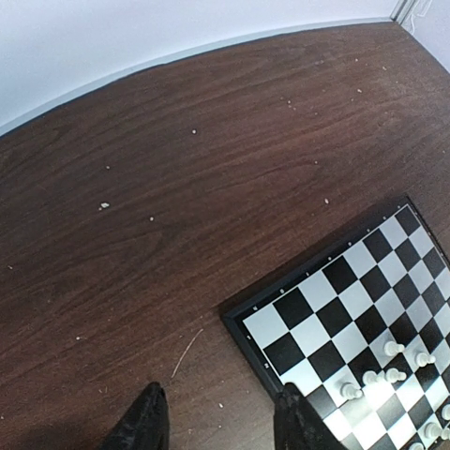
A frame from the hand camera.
Query: Side offset from my fingertips to the pawn seen at (x=423, y=358)?
(A) left: 223 millimetres (B) right: 223 millimetres
Result: (B)
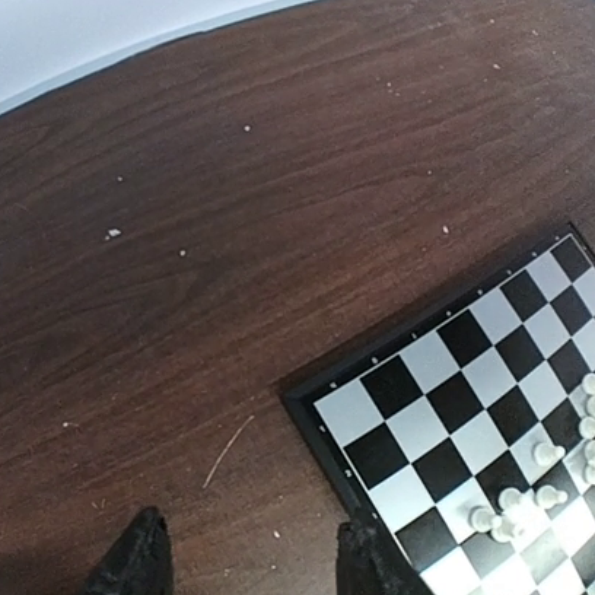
Query: Side offset from my fingertips to the chessboard seen at (x=429, y=422)?
(A) left: 111 millimetres (B) right: 111 millimetres
Result: (B)
